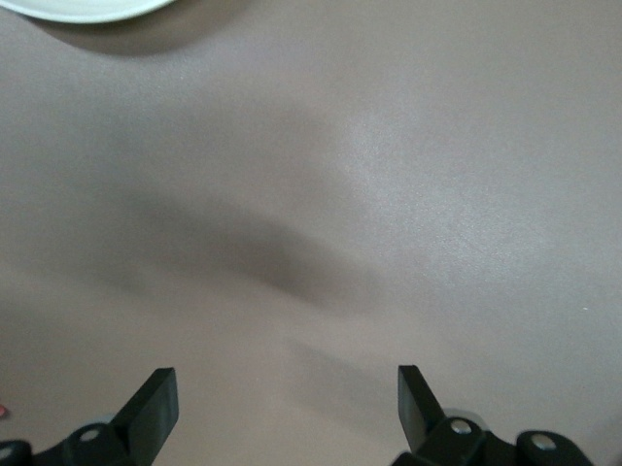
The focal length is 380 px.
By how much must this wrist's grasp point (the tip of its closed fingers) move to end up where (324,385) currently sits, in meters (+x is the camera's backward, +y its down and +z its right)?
(-0.078, 0.038, 0.018)

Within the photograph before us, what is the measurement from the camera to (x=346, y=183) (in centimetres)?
21.8

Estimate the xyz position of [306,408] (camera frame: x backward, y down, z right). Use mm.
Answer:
(-244, 113, -4)

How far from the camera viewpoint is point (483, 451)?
9.7 centimetres

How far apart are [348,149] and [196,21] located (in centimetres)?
10.8

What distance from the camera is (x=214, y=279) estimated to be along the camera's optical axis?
9.00 inches

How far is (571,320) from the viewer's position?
0.765ft

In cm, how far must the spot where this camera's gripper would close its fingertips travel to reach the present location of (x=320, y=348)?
7.5

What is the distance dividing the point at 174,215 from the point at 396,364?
0.165 meters

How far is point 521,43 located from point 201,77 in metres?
0.177

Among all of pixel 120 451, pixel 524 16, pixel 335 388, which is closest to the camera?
pixel 120 451

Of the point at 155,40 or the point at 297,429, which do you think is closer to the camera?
the point at 155,40

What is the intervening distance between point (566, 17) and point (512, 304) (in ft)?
0.537

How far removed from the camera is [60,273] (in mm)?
228

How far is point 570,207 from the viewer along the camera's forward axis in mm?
220

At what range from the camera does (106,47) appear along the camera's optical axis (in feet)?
0.672

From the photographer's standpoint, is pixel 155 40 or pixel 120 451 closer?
pixel 120 451

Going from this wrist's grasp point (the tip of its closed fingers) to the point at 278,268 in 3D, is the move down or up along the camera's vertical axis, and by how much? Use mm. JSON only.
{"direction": "up", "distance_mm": 39}

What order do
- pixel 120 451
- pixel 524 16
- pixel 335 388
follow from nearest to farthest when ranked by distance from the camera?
1. pixel 120 451
2. pixel 524 16
3. pixel 335 388

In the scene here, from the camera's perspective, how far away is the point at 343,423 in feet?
0.808

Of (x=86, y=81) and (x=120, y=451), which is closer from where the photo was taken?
(x=120, y=451)

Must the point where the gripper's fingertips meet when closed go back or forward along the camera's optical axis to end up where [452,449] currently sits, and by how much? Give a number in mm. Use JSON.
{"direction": "back", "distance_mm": 69}

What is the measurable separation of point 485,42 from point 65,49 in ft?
0.756

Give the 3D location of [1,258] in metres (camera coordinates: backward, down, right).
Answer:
(-0.226, 0.015, -0.189)

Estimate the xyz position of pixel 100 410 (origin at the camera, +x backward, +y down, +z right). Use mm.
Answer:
(-245, 116, -140)

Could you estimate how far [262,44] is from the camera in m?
0.204

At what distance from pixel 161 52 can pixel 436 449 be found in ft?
0.728
